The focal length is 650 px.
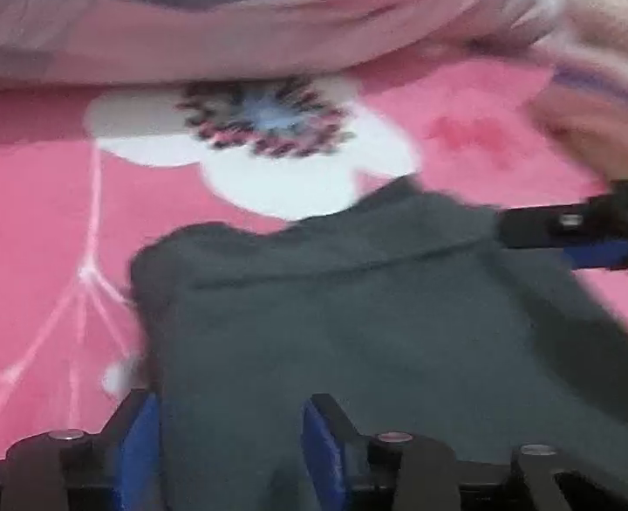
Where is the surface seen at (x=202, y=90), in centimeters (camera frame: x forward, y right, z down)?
(45.4, -7.8, -11.8)

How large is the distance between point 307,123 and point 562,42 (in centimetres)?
33.0

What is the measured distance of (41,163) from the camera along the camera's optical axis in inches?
12.95

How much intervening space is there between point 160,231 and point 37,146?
0.317ft

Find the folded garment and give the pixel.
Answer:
(404, 344)

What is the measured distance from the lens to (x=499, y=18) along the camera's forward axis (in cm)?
78.3

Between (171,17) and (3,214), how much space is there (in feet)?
0.541

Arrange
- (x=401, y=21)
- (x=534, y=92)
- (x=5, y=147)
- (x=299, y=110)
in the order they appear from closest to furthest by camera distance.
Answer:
(x=5, y=147), (x=299, y=110), (x=401, y=21), (x=534, y=92)

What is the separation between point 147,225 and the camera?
1.044ft

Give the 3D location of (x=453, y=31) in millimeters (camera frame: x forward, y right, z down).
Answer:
(746, 172, -267)

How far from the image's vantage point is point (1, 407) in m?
0.198

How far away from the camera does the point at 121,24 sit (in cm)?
35.5

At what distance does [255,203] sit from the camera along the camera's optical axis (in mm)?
365

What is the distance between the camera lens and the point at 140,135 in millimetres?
387

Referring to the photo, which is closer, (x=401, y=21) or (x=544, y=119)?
(x=401, y=21)

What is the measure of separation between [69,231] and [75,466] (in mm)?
219

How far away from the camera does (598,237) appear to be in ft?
0.881

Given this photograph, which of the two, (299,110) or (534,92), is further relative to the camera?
(534,92)
